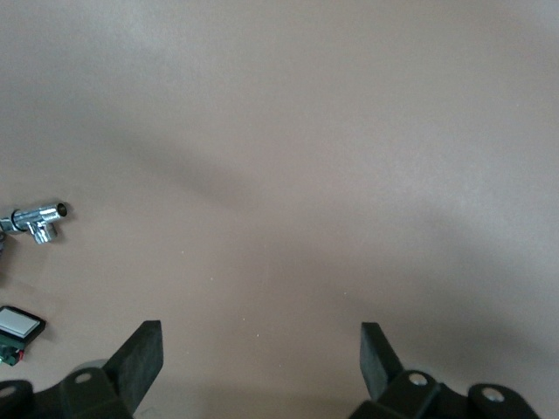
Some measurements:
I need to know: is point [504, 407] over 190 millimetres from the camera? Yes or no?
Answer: no
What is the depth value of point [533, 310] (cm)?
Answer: Around 37.3 centimetres.
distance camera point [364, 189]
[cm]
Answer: Roughly 34.2 centimetres.
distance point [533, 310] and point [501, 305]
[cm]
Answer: Roughly 3.6 centimetres in a straight line.
